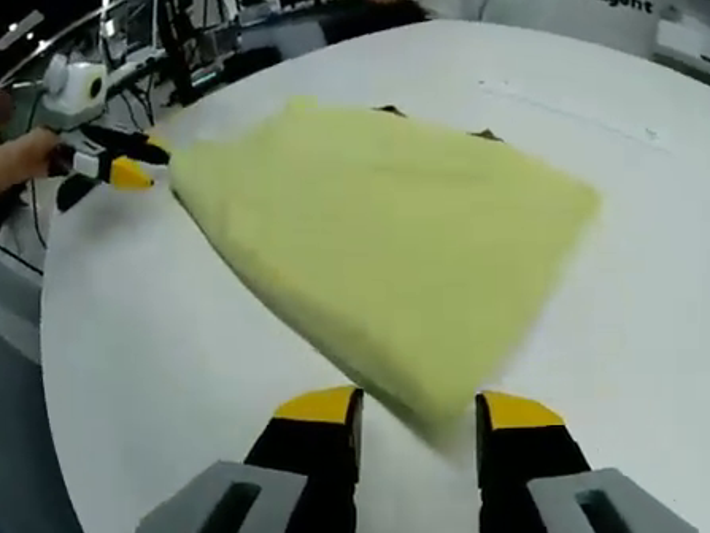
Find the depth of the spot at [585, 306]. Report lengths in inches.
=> 5.7
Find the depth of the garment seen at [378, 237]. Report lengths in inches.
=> 8.0
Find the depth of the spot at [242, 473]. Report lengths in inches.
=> 2.5
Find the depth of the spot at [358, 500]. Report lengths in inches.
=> 4.4
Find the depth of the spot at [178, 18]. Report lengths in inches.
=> 79.7
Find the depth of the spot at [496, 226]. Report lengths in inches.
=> 7.5
